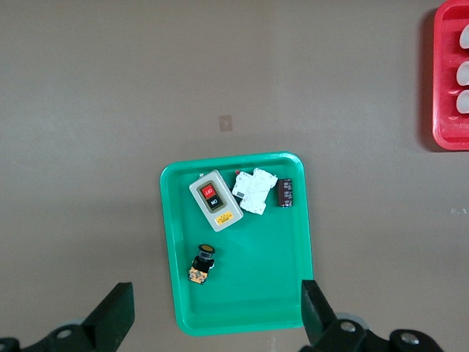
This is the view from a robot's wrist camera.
Q: Left or right of the gripper: the green tray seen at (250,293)?
A: right
Q: wrist view, how much up or down to line the jaws with the green tray, in mm? Digits only. Use signs: + is up.
A: -196
Q: What distance is the green tray from the camera at, in mm? Digits only.
A: 556
